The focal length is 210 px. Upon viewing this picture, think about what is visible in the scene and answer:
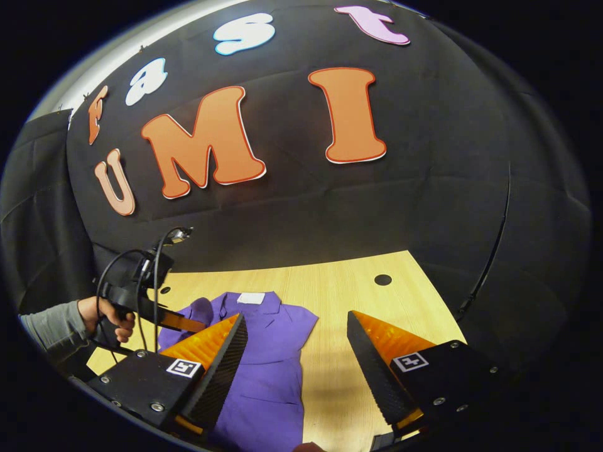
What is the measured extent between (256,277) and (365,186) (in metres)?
0.506

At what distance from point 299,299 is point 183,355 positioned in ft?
1.684

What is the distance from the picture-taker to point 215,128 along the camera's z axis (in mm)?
423

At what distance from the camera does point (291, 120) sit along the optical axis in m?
0.423

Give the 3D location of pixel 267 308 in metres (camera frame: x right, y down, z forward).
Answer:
(-0.090, 0.257, 0.512)

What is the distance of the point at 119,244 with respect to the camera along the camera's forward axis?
0.687m

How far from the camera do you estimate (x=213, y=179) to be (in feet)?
1.688

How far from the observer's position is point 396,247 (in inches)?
26.43

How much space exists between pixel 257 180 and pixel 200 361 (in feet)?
1.643

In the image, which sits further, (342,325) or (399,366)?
(342,325)

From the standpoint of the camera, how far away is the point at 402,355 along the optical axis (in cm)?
7.8

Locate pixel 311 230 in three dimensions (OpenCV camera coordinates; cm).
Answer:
(3.0, 1.4, 62.8)

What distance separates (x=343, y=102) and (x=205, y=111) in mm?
339

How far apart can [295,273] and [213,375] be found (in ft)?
2.096

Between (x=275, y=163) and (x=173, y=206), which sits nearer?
(x=275, y=163)

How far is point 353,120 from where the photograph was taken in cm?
41.5

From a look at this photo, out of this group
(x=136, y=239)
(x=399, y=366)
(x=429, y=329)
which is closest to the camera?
(x=399, y=366)

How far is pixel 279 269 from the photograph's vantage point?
73.4 cm

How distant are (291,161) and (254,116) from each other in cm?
16.0

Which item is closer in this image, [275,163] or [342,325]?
[342,325]

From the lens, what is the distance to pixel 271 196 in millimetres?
552

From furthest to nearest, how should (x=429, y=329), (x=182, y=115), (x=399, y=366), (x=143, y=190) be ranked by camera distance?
1. (x=143, y=190)
2. (x=182, y=115)
3. (x=429, y=329)
4. (x=399, y=366)

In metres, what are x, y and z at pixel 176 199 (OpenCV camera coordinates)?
(-0.397, -0.098, 0.557)
